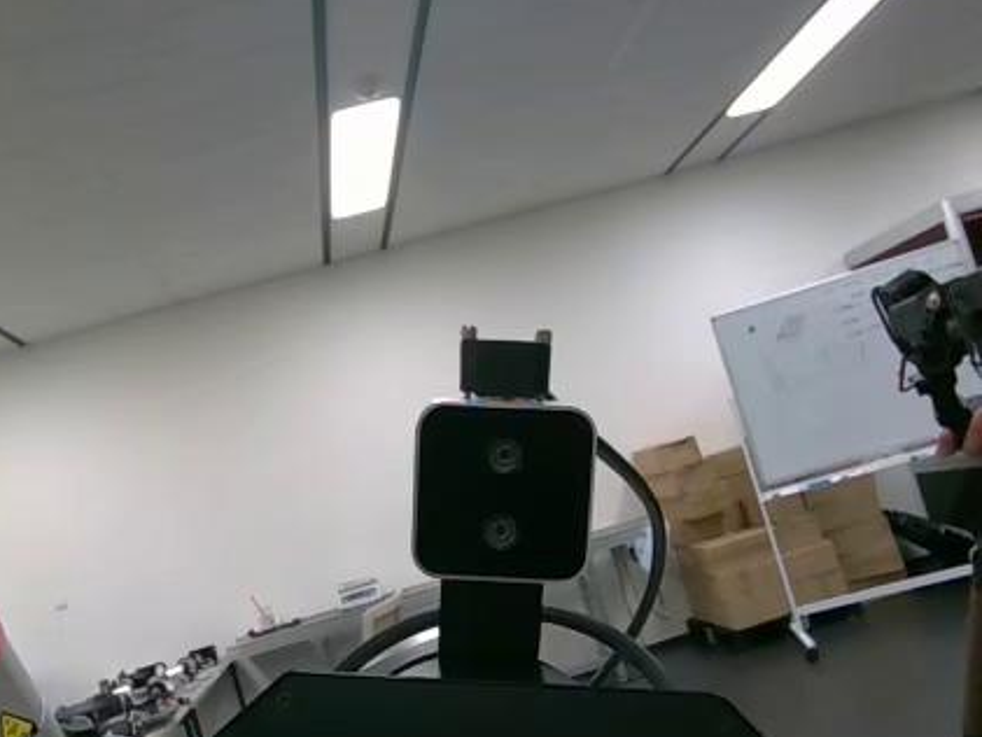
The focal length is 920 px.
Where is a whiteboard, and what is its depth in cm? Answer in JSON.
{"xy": [819, 376], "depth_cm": 421.8}
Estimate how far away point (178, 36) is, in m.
2.616
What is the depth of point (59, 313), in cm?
452.7
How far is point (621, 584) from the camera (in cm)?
500.8
